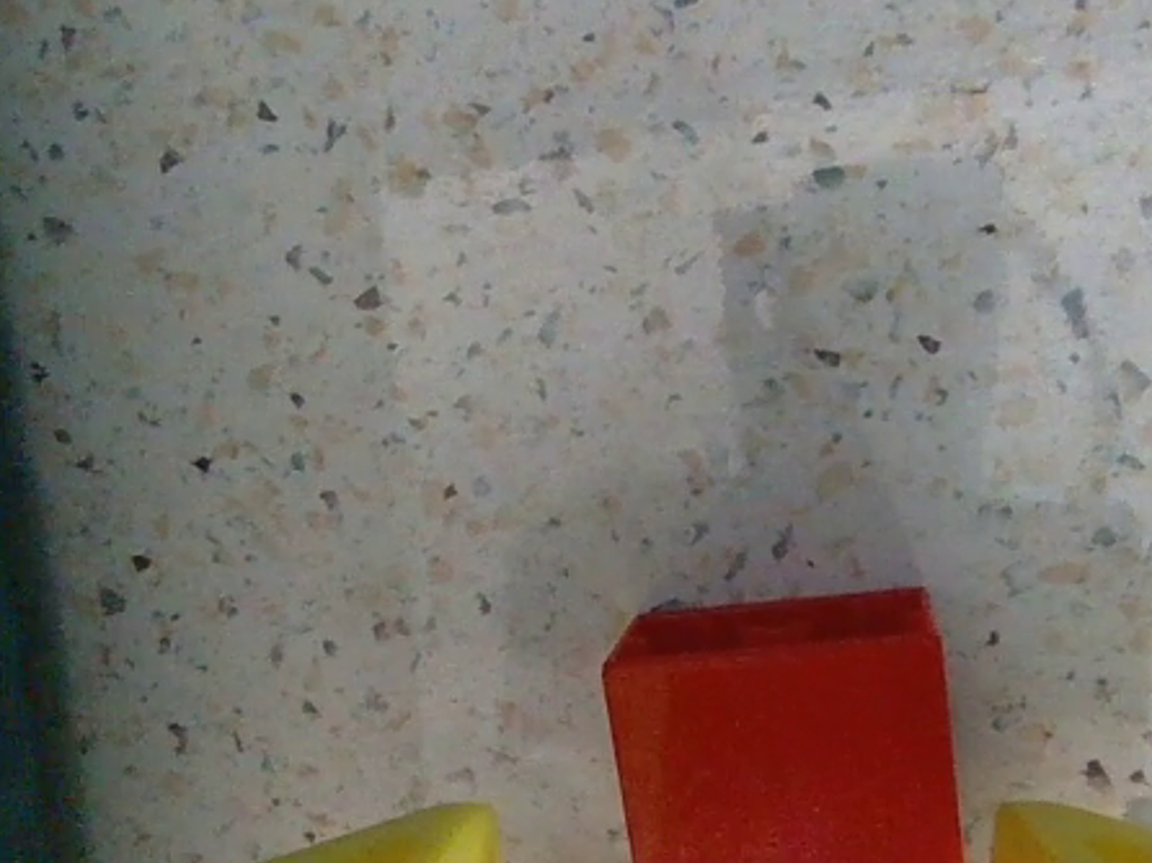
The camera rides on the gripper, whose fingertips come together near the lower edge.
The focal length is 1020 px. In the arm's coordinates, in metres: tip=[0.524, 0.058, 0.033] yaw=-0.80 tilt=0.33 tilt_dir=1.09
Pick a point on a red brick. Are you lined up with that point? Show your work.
Red brick: pixel (791, 804)
Spot straight below the gripper: (745, 845)
Offset right in the image ≈ 0.004 m
Offset up in the image ≈ 0.004 m
Image right, in the arm's axes = (cos(yaw), sin(yaw)) = (cos(-0.80), sin(-0.80)) = (0.697, -0.717)
Image up, in the arm's axes = (-sin(yaw), cos(yaw)) = (0.717, 0.697)
Move = offset right × image right + offset up × image up = 0.004 × (0.697, -0.717) + 0.004 × (0.717, 0.697) = (0.006, 0.000) m
Goal = tip + move = (0.524, 0.058) + (0.006, 0.000) = (0.530, 0.058) m
Length of the move = √(0.006² + 0.000²) = 0.006 m
Lined up (within 0.02 m)? 0.006 < 0.02, so yes
